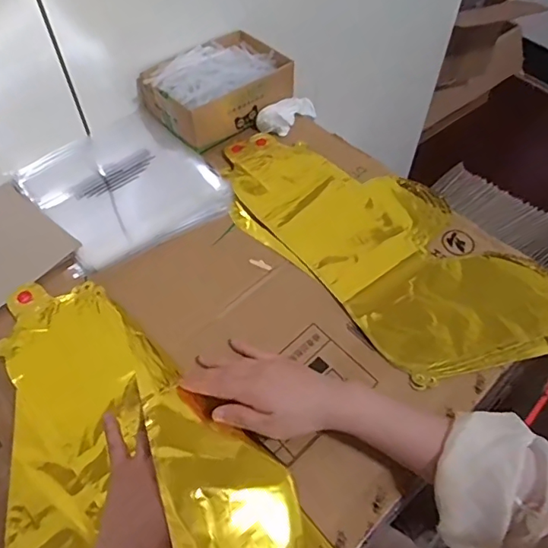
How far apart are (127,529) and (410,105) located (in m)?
1.450

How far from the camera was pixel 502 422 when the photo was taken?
0.433 meters

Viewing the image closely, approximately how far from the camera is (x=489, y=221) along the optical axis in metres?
1.010

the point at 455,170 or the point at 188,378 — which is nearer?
the point at 188,378

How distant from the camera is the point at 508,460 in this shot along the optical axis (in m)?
0.403

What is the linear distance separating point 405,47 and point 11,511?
143.6 centimetres

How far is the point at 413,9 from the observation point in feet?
4.371

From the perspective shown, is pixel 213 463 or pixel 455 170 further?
pixel 455 170

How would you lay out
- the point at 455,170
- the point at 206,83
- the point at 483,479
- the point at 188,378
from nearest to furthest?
the point at 483,479 → the point at 188,378 → the point at 206,83 → the point at 455,170

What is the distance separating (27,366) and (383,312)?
0.378 metres

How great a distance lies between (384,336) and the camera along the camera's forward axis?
1.783ft

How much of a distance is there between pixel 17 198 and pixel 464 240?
0.565 m

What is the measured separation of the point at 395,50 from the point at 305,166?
0.966 metres

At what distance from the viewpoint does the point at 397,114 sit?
5.203 feet

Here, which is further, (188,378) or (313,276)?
(313,276)

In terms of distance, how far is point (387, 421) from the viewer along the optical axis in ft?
1.443

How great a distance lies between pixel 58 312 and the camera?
21.60 inches

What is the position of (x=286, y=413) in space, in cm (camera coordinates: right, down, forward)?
(1.1, 12.4, 45.6)

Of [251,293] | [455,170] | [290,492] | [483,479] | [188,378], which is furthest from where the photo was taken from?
[455,170]

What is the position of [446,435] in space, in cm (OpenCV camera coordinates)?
(14.2, 13.3, 42.5)

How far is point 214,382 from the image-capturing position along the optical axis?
1.588ft

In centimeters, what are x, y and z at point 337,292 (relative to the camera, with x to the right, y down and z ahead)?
(7.1, 2.0, 56.9)

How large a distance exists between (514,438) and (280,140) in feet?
1.580
